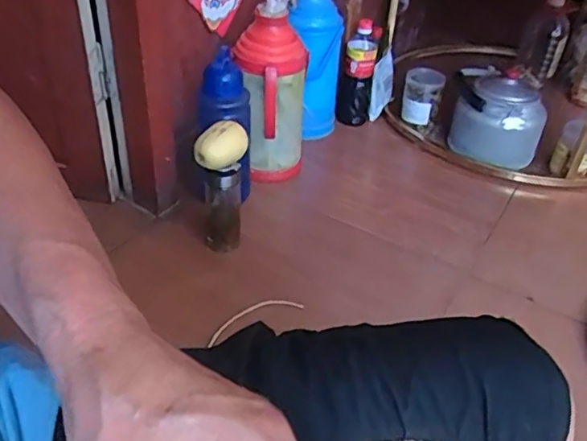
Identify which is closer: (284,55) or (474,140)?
(284,55)

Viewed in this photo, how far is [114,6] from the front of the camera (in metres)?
0.944

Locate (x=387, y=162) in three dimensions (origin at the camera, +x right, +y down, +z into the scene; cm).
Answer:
(22.5, -13.7, 138.5)

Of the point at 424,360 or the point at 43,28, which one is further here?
the point at 43,28

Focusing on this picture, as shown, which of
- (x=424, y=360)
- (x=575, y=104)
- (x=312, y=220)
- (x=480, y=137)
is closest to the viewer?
(x=424, y=360)

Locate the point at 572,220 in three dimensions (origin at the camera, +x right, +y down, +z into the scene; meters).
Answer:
(0.590, 0.001, 1.229)

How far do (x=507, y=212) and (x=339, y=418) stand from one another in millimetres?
1075

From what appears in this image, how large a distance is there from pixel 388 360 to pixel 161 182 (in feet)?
2.802

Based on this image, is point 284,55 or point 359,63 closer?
point 284,55

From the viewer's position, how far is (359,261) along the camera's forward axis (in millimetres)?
1160

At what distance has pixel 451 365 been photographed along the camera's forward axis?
342 mm

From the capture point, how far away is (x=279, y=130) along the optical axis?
1.190 meters

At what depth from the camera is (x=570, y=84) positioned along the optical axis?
179.8 centimetres

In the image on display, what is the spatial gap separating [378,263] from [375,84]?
1.682 feet

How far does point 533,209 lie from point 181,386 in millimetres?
1220

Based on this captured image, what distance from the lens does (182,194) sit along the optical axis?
119.5cm

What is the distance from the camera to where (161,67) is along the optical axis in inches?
40.86

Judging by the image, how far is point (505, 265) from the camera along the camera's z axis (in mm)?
1153

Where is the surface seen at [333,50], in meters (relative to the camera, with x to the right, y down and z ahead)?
(0.091, -0.388, 1.325)

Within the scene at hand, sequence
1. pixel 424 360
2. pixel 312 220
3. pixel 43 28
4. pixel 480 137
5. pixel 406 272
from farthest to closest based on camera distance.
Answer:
pixel 480 137
pixel 312 220
pixel 406 272
pixel 43 28
pixel 424 360

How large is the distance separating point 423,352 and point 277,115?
884 mm

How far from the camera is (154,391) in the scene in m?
0.233

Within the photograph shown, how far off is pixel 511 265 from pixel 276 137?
53.7cm
